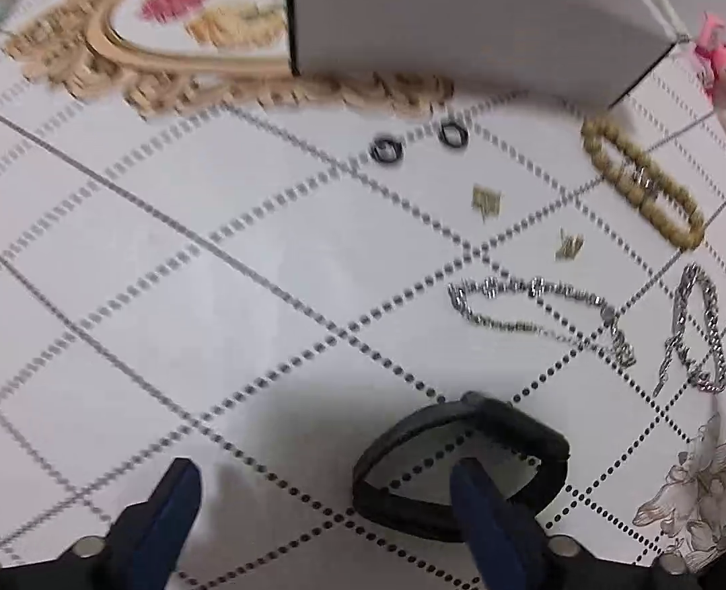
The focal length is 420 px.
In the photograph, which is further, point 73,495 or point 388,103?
point 388,103

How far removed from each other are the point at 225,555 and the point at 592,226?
0.212 m

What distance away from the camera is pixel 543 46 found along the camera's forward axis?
152mm

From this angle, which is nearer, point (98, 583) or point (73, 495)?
point (98, 583)

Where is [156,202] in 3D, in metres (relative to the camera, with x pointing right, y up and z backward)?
(-0.083, 0.040, -0.151)

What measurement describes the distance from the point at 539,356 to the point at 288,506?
11.3 centimetres

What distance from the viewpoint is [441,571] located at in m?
0.132

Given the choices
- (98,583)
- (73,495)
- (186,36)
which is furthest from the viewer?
(186,36)

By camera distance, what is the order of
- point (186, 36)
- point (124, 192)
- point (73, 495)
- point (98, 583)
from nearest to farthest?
point (98, 583)
point (73, 495)
point (124, 192)
point (186, 36)

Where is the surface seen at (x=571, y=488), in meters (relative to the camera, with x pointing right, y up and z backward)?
(0.091, -0.078, -0.145)

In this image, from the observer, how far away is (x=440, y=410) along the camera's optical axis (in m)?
0.140

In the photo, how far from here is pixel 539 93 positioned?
7.40 inches

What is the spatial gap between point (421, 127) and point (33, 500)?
235mm

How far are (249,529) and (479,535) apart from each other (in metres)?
0.085

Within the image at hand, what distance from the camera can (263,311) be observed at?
14.6 centimetres

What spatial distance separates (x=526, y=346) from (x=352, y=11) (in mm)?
150

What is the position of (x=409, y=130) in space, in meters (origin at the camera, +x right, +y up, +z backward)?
(0.021, 0.072, -0.171)

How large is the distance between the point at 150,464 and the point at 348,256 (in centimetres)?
10.8

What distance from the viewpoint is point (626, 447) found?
0.500ft

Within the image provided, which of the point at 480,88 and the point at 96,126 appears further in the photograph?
the point at 480,88

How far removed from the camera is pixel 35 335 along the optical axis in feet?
0.433

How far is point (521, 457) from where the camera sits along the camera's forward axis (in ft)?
0.478

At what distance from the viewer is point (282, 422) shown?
13.8 centimetres
